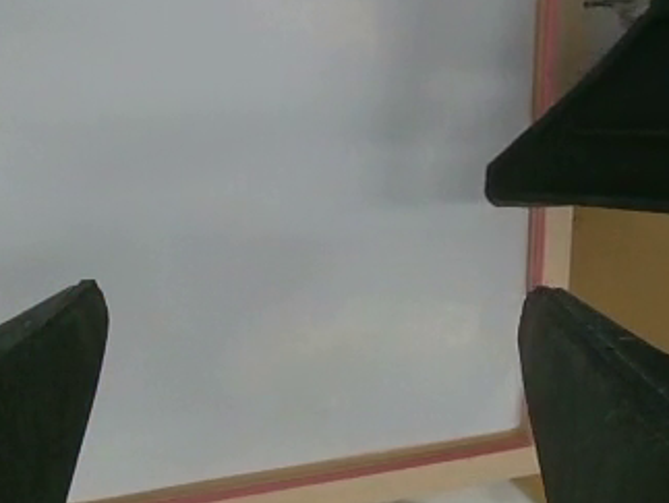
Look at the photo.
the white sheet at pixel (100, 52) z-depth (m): 0.289
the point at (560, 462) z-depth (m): 0.125
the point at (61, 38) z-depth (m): 0.284
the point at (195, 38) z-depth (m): 0.300
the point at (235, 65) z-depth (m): 0.307
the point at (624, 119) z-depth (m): 0.255
